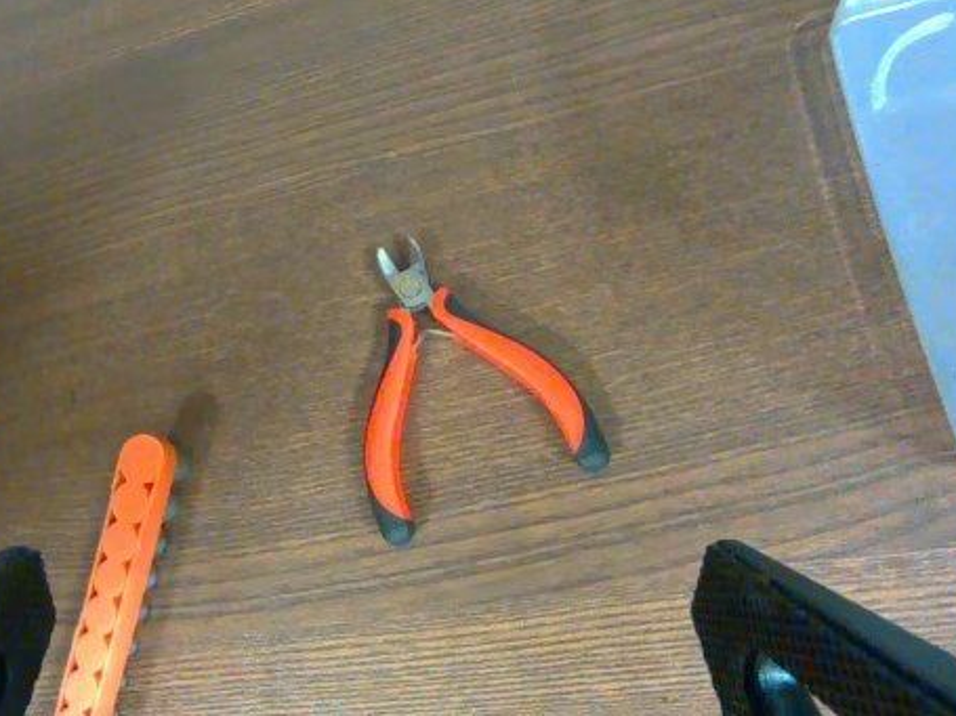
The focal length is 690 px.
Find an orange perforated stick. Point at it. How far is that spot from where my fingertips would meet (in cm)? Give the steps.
Where the fingertips would meet: pixel (371, 581), depth ≈ 9.5 cm
Orange perforated stick: pixel (139, 509), depth ≈ 24.8 cm
Ahead = object depth - fingertip depth = 24.8 - 9.5 = 15.3 cm
Right of the fingertips ≈ -8.6 cm
Down from the fingertips ≈ 2.8 cm
Straight-line distance = √(ahead² + right² + down²) = √(15.3² + (-8.6)² + 2.8²) = 17.8 cm
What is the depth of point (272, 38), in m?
0.32
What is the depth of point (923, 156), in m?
0.21
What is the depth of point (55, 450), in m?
0.29
